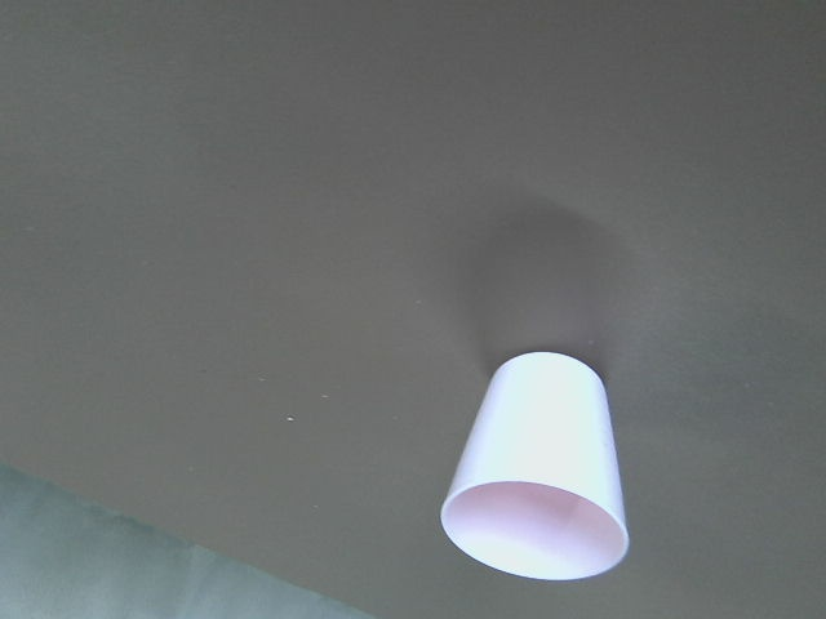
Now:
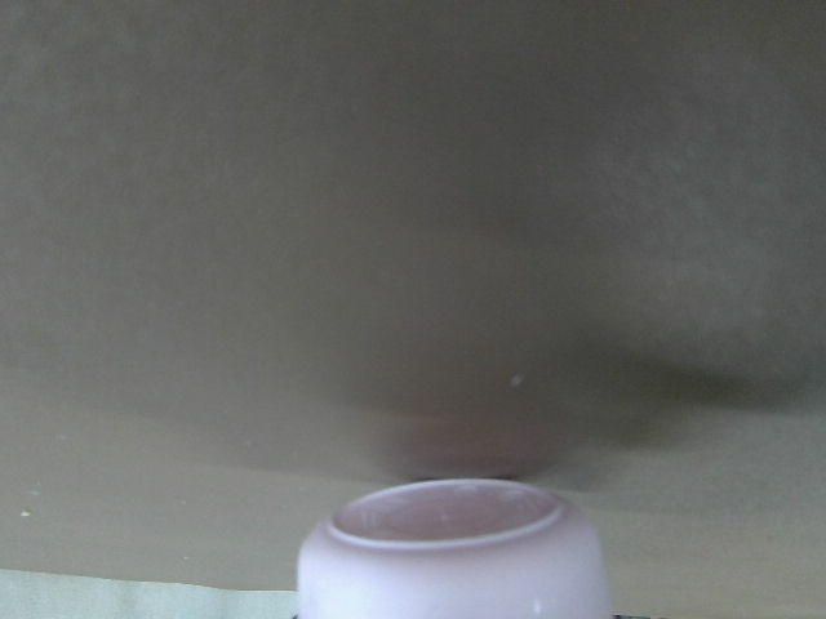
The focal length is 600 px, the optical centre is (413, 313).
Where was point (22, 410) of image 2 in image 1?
[407, 327]
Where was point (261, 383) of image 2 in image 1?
[510, 328]
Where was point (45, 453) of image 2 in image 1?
[379, 359]
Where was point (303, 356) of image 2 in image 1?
[533, 317]
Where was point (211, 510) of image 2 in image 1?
[403, 430]
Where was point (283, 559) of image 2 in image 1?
[386, 516]
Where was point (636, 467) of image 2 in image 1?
[623, 413]
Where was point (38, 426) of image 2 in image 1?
[401, 338]
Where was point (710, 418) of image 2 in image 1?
[651, 377]
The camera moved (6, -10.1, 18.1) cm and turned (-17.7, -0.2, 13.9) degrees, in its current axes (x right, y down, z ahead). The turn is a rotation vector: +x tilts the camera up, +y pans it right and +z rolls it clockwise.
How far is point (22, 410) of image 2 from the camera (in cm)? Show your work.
Match in image 1: (407, 327)
Lens distortion: small
With the camera's turn undone = (407, 327) rotated by (17.7, 0.2, -13.9) degrees = (389, 140)
Shift in x = 389 − 22 = 367 px
Pixels from centre = 389 − 413 = -24 px
Depth = (focal length × move right − pixels from centre × move ahead) ÷ shift = (600 × 6 − (-24) × 18.1) ÷ 367 = (3600 − (-434.4)) ÷ 367 = 4034.4 ÷ 367 = 11.0 cm
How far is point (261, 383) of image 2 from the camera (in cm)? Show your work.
Match in image 1: (510, 328)
Lens distortion: small
With the camera's turn undone = (510, 328) rotated by (17.7, 0.2, -13.9) degrees = (494, 114)
Shift in y = 114 − 383 = -269 px
Pixels from centre = 114 − 313 = -199 px
Depth = (focal length × move down − pixels from centre × move ahead) ÷ shift = (600 × (-10.1) − (-199) × 18.1) ÷ (-269) = (-6060 − (-3601.9)) ÷ (-269) = -2458.1 ÷ (-269) = 9.1 cm
